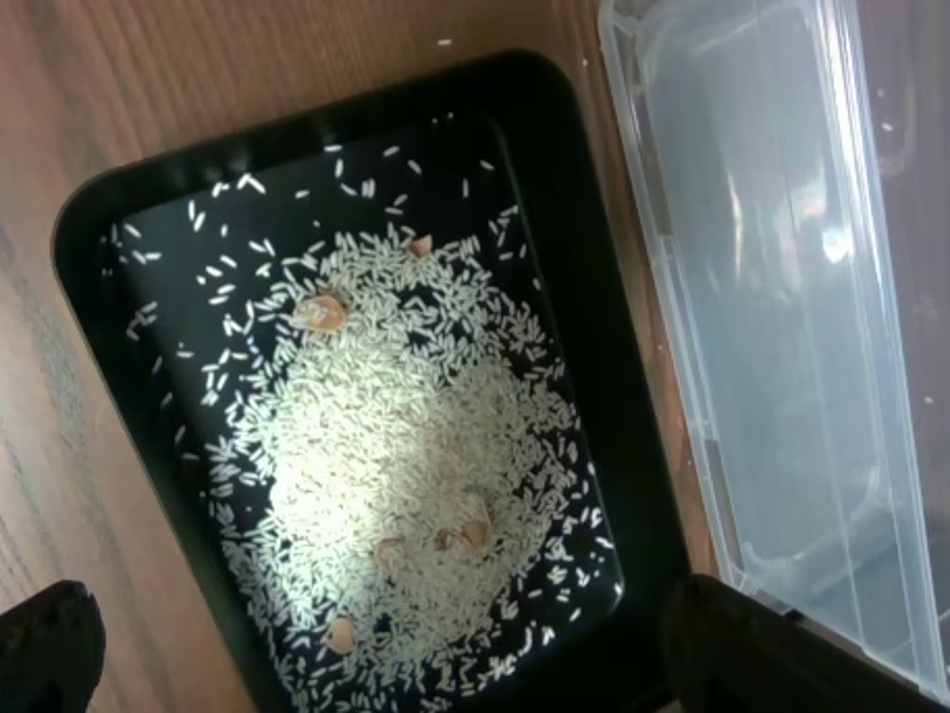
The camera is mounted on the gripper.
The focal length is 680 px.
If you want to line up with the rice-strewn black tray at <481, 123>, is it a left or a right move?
right
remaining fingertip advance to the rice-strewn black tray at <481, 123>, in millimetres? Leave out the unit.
224
